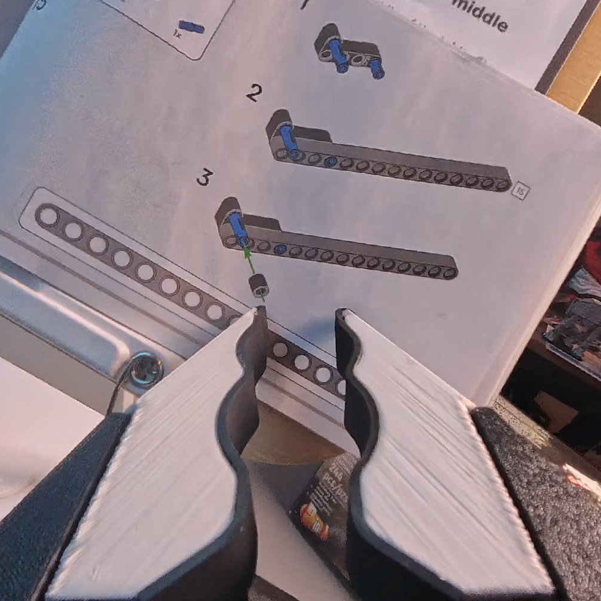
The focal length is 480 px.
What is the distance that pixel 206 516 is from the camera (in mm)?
70

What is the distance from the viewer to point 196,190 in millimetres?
151

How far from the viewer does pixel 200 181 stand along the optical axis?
151mm

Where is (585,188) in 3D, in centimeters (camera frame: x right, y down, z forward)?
(8.8, -3.3, 15.2)

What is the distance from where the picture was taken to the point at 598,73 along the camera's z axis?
0.166 meters

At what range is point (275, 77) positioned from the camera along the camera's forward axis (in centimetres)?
15.5

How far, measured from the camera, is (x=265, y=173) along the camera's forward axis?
152 mm

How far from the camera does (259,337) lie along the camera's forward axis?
123 millimetres

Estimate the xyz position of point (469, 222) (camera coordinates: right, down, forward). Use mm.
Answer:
(52, -23, 151)

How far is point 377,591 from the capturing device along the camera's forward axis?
68 millimetres

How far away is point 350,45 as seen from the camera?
156 mm

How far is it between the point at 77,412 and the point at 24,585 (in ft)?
0.976

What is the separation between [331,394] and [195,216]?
6.8 cm

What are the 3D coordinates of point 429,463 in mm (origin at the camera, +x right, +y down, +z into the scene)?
(22, 28, 80)
